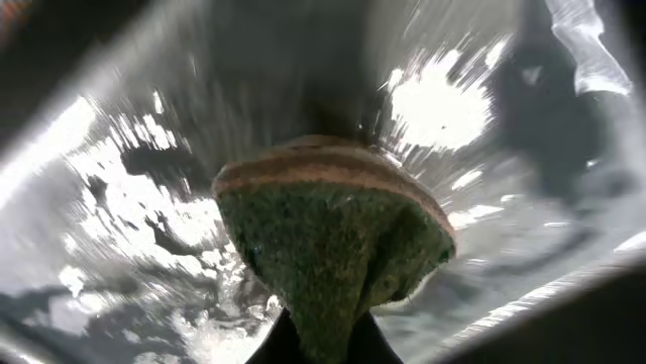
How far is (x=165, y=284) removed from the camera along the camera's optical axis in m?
0.134

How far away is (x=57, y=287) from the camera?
0.441 ft

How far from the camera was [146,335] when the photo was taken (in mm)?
145

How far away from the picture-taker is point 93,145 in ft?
0.358

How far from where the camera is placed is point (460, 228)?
0.123 metres

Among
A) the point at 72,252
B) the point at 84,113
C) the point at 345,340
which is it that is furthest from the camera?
the point at 72,252

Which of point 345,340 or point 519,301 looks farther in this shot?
point 519,301

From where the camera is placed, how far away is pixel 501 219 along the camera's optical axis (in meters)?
0.122

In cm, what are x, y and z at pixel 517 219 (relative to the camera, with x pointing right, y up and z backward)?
(7.2, -1.4, -12.2)

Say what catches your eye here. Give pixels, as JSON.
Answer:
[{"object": "sponge", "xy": [332, 234]}]

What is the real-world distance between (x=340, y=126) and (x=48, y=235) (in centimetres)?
11.8

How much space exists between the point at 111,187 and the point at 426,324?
13.7 centimetres

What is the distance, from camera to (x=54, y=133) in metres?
0.107

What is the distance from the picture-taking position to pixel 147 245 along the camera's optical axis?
0.126 meters

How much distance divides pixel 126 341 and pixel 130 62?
12.2 centimetres

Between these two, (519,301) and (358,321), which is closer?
(358,321)

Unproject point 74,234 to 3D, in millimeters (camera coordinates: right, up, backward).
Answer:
(-95, -19, -124)

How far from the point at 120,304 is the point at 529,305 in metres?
0.174
